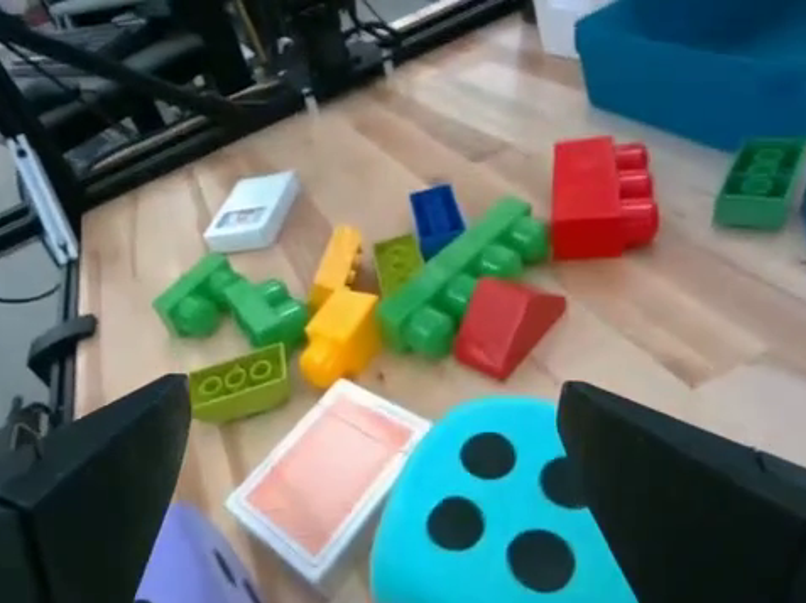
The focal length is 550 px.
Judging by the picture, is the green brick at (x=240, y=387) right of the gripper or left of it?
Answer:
left
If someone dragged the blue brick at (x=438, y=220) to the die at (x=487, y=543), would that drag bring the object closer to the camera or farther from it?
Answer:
closer
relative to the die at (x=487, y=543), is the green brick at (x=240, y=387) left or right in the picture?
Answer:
left
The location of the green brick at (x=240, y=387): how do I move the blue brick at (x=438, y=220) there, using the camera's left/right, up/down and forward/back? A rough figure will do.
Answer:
left by 13 cm, then down by 11 cm, then back by 6 cm
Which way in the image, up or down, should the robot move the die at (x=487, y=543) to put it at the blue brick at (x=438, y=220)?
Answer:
up
